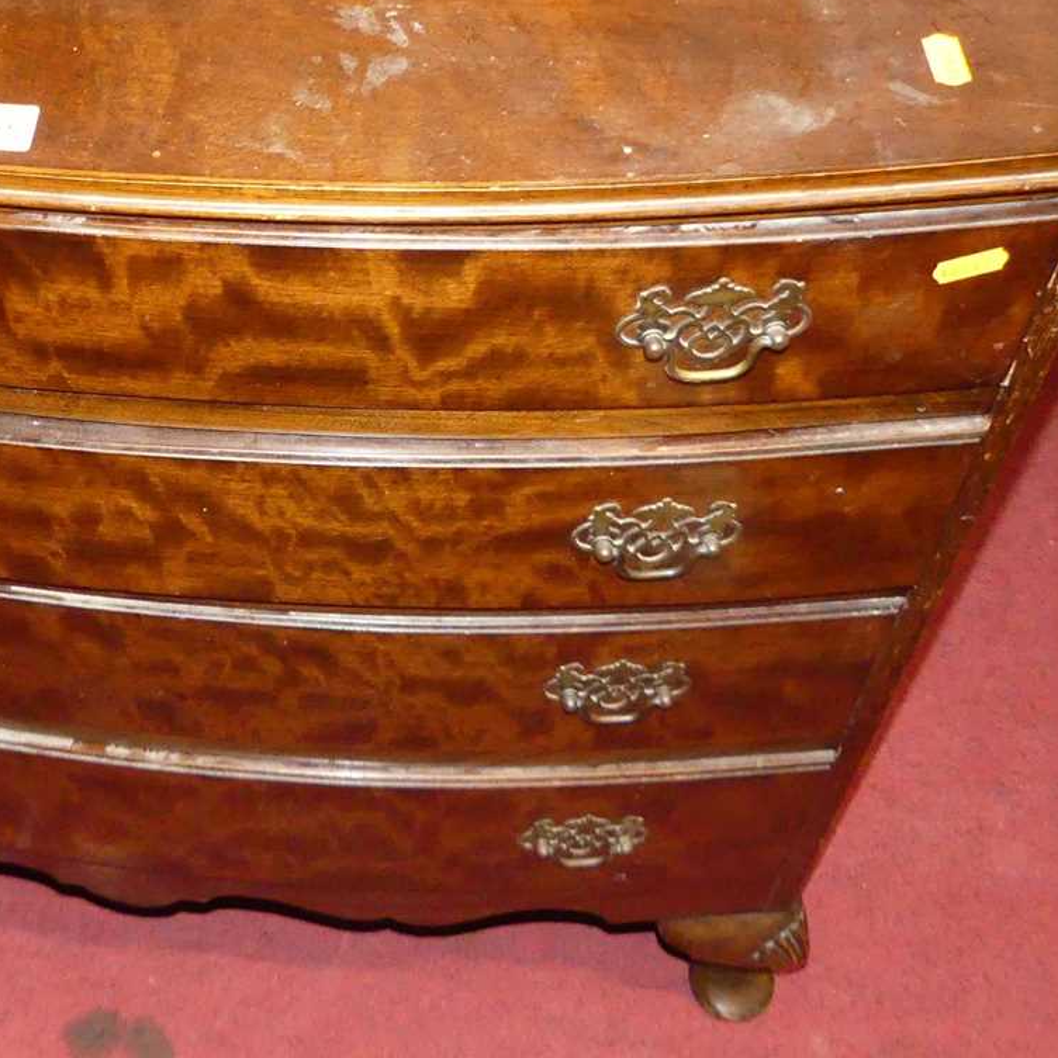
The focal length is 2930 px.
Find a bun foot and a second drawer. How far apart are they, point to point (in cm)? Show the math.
Bun foot: at (739, 955), depth ~ 187.4 cm
Second drawer: at (149, 476), depth ~ 151.2 cm
Difference across the image ~ 50.3 cm
Depth difference = 187.4 - 151.2 = 36.2 cm
Total distance = sqrt(difference across the image**2 + depth difference**2) = sqrt(50.3**2 + 36.2**2) = 62.0 cm
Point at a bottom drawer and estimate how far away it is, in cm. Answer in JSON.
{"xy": [199, 808], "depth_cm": 176.0}
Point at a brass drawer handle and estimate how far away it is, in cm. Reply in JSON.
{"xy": [714, 328], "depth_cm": 139.4}
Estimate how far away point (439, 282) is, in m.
1.385
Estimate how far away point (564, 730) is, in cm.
166.3
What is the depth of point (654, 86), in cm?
136.1
